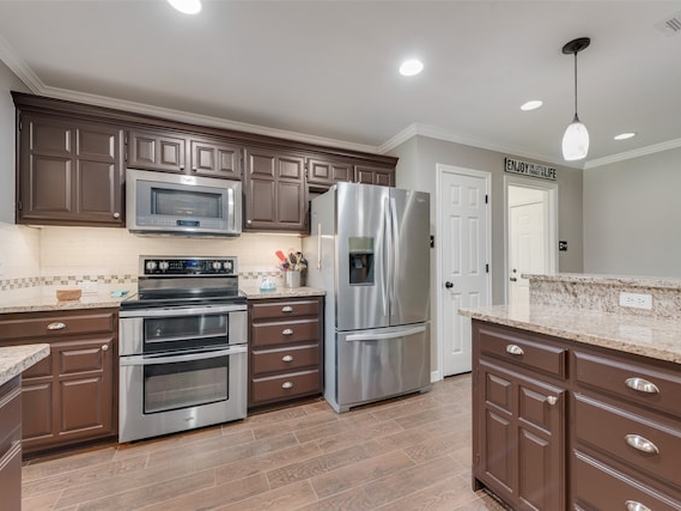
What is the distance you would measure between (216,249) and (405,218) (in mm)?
1817

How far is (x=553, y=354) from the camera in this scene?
1.27 metres

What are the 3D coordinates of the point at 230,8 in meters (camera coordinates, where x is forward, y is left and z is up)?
(1.64, 0.59, 1.32)

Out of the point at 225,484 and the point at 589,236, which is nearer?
the point at 225,484

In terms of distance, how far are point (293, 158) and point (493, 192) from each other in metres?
2.32

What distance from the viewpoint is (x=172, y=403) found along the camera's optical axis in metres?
2.20

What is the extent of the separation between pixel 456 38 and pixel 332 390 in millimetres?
2707

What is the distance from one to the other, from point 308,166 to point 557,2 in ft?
6.87

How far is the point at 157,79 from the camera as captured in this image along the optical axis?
2258 millimetres

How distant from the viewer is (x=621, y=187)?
13.3 ft

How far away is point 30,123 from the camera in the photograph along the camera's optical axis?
7.03 ft

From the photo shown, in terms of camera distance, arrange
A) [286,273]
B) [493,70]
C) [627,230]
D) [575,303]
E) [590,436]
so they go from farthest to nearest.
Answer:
[627,230] > [286,273] > [493,70] > [575,303] > [590,436]

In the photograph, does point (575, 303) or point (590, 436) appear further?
point (575, 303)

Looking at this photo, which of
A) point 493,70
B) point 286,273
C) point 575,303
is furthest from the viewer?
point 286,273

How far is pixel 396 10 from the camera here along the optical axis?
1.66 meters

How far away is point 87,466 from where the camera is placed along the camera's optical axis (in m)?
1.87

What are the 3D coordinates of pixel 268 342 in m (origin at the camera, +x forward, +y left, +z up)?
(2.53, 0.59, -0.72)

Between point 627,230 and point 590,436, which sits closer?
point 590,436

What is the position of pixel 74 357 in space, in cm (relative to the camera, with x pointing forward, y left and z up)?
(197, 172, -66)

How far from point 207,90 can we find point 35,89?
4.09 feet

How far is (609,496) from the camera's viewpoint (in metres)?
1.12

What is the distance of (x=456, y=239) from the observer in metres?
3.37

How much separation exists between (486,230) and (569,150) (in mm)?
1696
